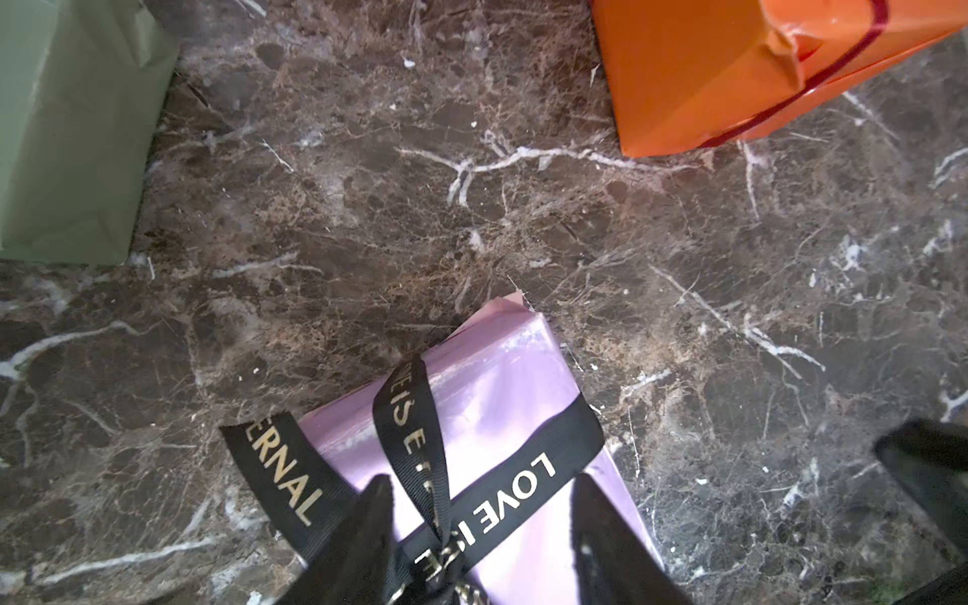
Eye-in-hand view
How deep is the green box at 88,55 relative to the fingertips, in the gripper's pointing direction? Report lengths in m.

Roughly 0.121 m.

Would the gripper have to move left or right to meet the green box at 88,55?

Left!

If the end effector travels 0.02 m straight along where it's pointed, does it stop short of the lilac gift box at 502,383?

Yes

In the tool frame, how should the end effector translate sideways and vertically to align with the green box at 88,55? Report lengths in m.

0.176 m left, 0.112 m up.

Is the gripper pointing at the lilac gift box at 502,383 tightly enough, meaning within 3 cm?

Yes

